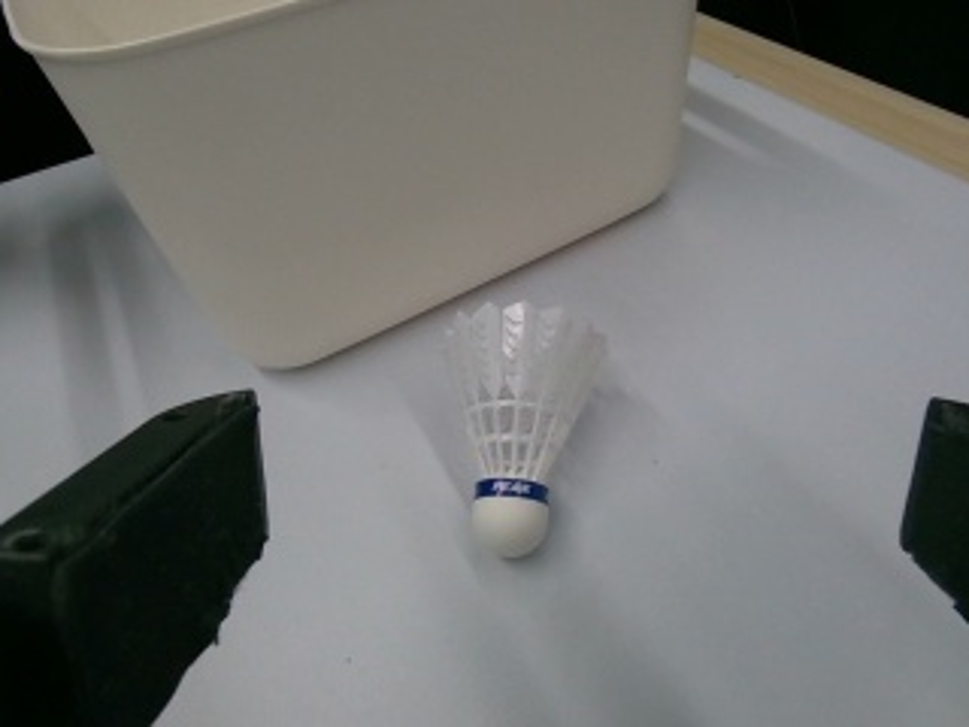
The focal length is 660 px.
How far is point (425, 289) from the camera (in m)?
0.291
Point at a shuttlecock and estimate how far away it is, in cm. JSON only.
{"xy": [519, 416], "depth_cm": 22.4}
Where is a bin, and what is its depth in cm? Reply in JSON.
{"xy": [377, 149], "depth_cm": 23.4}
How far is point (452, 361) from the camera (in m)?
0.240
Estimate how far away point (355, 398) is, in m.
0.283
